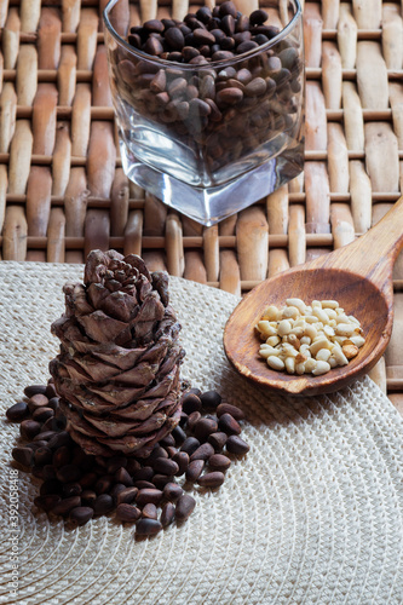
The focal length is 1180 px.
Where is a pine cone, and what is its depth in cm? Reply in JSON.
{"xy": [117, 357], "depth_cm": 45.2}
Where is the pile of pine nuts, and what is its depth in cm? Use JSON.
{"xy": [309, 336], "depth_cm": 52.6}
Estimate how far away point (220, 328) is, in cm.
54.8
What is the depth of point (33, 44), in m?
0.704
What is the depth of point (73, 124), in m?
0.665
